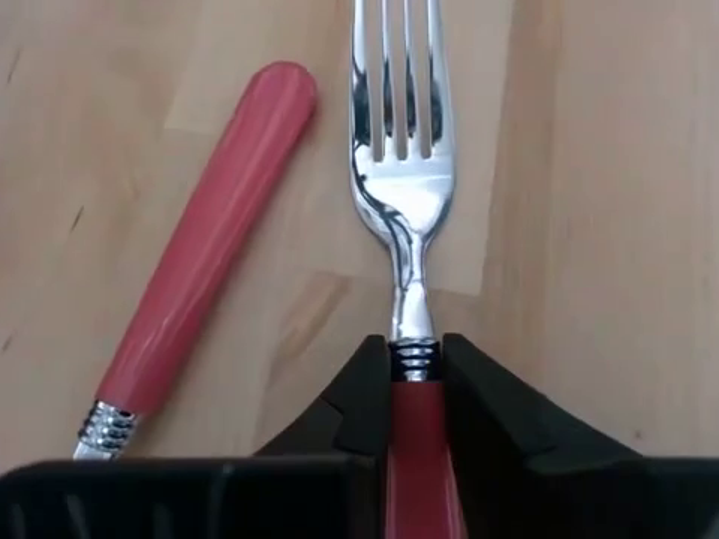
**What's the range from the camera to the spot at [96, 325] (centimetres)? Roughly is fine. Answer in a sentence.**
In this image, the depth of the spot at [96, 325] is roughly 10 centimetres.

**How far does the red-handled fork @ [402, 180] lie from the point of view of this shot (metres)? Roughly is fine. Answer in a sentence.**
The depth of the red-handled fork @ [402, 180] is 0.10 metres.

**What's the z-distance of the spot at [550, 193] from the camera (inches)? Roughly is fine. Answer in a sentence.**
The range from the camera to the spot at [550, 193] is 4 inches.

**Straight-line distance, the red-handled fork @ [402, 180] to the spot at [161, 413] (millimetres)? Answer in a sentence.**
The vector from the red-handled fork @ [402, 180] to the spot at [161, 413] has a length of 69 millimetres.

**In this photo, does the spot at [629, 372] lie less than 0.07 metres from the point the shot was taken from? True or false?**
False

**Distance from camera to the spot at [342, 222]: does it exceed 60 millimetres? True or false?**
True

